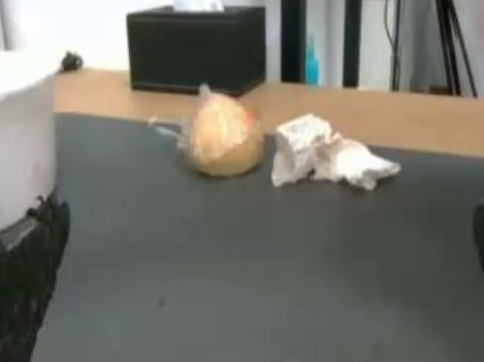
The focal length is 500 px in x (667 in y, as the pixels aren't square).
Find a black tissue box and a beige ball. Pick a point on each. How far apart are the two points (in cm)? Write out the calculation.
Black tissue box: at (181, 52), depth ~ 79.7 cm
Beige ball: at (225, 142), depth ~ 49.6 cm
Gap across the image ~ 16.1 cm
Depth gap = 79.7 - 49.6 = 30.1 cm
Total distance = sqrt(gap across the image**2 + depth gap**2) = sqrt(16.1**2 + 30.1**2) = 34.1 cm
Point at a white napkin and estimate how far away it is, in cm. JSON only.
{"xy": [311, 147], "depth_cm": 47.2}
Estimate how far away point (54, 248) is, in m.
0.117
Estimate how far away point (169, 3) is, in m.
0.929
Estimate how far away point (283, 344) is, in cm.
30.1
